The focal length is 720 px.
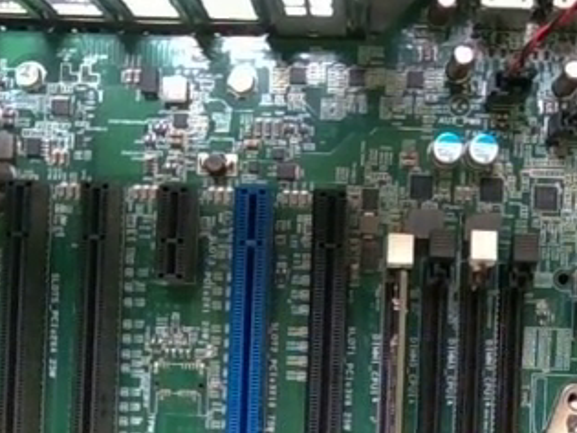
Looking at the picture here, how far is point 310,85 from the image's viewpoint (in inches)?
7.96

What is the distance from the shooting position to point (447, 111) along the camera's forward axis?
197 mm

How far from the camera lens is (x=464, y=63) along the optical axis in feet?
0.61

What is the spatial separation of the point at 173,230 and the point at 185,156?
22 mm

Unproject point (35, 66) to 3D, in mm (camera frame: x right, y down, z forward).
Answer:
(-69, -40, 208)

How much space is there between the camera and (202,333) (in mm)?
197

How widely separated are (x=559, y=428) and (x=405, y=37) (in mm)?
114

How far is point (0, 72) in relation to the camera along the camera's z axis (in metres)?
0.21

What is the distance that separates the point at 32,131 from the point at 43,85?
1.3 centimetres

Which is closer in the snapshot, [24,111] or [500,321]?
[500,321]

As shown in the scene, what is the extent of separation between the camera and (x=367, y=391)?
7.48 inches

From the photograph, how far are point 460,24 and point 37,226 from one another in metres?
0.13

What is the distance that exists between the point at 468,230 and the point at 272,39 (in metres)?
0.07

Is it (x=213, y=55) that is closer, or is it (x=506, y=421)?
(x=506, y=421)

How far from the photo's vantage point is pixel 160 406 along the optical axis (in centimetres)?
19.6

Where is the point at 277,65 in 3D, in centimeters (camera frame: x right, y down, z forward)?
(-0.3, -4.1, 20.4)

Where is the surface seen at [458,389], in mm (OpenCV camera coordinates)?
(46, 46, 187)

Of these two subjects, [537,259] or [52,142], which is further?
[52,142]

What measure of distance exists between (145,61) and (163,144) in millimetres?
24

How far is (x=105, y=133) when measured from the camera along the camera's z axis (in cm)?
20.6

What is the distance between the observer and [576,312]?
7.30 inches
